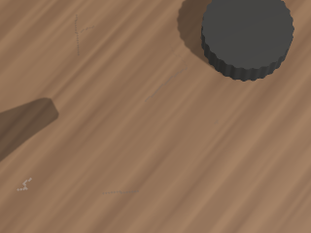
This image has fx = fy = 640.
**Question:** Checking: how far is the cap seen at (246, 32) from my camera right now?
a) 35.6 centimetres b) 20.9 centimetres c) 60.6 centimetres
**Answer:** b

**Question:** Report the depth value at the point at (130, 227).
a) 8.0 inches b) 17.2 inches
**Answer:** a

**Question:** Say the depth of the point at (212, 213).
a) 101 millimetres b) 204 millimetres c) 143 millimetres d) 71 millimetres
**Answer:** b

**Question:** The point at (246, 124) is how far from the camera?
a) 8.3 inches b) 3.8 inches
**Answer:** a

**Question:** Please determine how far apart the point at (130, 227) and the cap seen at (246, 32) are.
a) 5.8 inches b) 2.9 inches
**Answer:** b

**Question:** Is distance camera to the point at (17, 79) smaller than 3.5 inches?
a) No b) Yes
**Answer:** a

